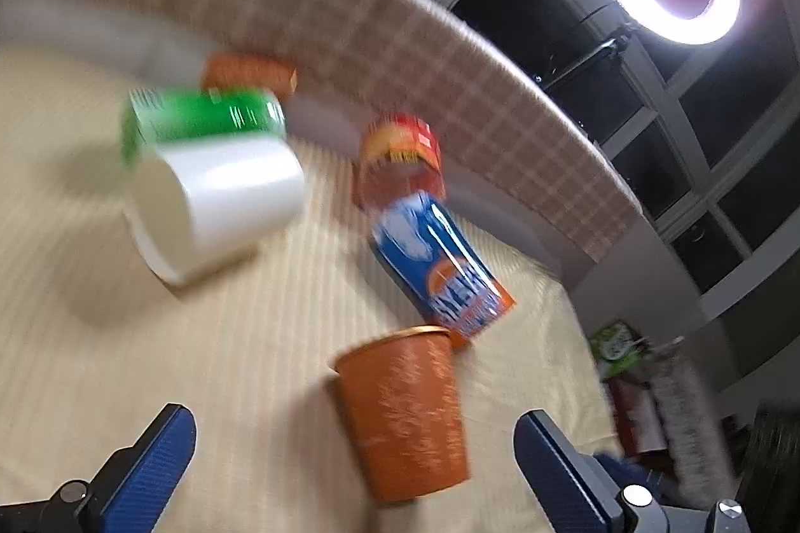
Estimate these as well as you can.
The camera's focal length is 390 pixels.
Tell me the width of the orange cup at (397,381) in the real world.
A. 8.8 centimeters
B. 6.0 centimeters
B
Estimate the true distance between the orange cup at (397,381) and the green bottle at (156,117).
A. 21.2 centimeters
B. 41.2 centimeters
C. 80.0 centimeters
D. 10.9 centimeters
A
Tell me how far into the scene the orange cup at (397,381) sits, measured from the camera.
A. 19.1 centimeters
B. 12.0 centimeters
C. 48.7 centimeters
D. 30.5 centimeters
A
